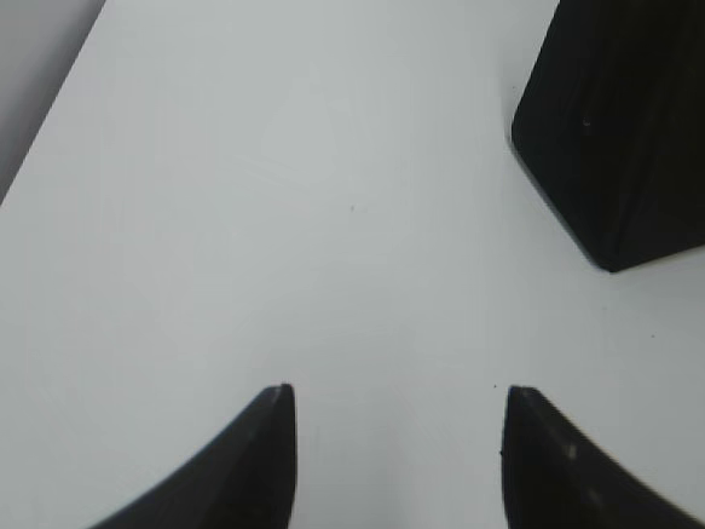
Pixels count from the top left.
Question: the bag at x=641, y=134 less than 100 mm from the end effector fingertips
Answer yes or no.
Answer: No.

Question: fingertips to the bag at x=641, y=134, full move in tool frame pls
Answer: 134 mm right; 29 mm up; 234 mm forward.

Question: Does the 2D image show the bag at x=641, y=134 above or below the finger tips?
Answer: Above.

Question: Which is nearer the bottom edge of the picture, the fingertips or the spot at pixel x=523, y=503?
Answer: The spot at pixel x=523, y=503.

